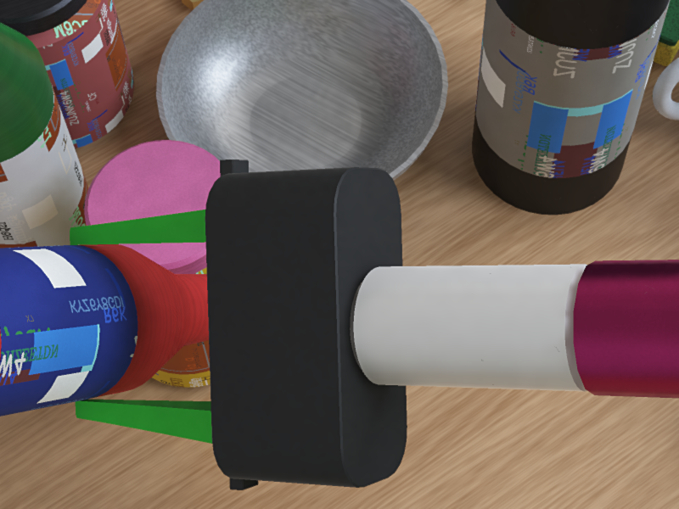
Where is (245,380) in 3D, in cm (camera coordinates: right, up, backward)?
(-3.2, -4.3, -48.0)

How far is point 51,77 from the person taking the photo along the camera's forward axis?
756 millimetres

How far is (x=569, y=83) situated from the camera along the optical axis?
68.3 cm

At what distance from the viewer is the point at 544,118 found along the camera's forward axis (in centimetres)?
71.3

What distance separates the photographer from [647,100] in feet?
2.722

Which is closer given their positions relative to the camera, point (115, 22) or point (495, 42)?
point (495, 42)

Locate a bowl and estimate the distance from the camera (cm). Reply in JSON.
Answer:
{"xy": [305, 83], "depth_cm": 83.8}

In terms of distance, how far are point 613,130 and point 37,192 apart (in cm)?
29.6

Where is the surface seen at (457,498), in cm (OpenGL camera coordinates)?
(6.0, -12.4, -71.7)

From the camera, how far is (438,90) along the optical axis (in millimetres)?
792

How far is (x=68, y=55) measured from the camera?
748mm

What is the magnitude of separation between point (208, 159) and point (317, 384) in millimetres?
219

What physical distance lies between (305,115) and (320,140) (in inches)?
0.77

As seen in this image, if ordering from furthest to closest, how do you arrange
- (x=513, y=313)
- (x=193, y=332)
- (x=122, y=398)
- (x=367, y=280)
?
(x=122, y=398), (x=193, y=332), (x=367, y=280), (x=513, y=313)

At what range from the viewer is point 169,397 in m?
0.748

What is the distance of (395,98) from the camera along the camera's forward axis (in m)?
0.823

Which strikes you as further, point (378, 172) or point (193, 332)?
point (193, 332)

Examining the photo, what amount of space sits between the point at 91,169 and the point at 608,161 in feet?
0.969
